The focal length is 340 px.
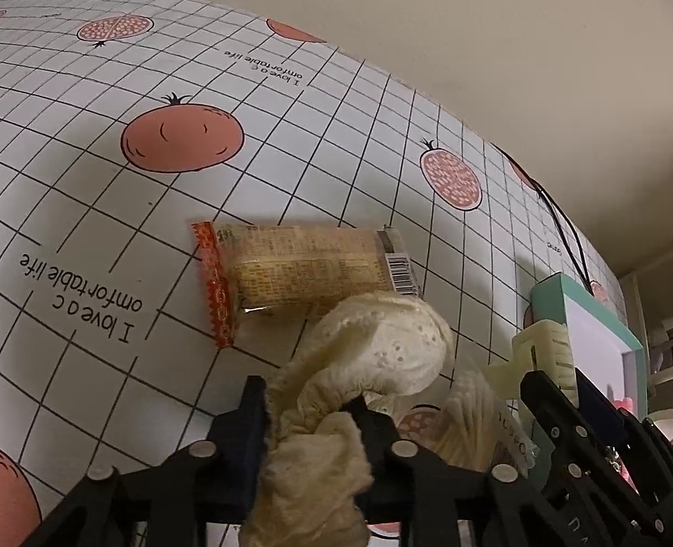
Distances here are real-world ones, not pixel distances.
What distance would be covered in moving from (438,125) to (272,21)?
0.195 m

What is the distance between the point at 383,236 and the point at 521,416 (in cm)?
13.7

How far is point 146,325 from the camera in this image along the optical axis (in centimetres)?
11.7

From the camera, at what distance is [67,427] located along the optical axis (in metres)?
0.086

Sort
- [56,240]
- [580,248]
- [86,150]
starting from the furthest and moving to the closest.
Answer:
[580,248], [86,150], [56,240]

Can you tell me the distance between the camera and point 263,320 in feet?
0.457

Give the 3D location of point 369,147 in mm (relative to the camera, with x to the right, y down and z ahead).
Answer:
(25, -87, 223)

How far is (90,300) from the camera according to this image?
0.110 m

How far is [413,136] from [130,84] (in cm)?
21.4

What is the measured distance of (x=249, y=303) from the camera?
120 millimetres

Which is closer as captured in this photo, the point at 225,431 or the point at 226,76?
the point at 225,431

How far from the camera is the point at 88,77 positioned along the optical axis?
156mm

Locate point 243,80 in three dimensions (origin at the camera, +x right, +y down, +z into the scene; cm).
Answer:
(-6.2, -14.0, 20.6)

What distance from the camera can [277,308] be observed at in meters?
0.125

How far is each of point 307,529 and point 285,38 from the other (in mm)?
347

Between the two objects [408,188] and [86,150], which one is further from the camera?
[408,188]

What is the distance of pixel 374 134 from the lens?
0.233 metres

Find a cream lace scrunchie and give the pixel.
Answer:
(355, 362)
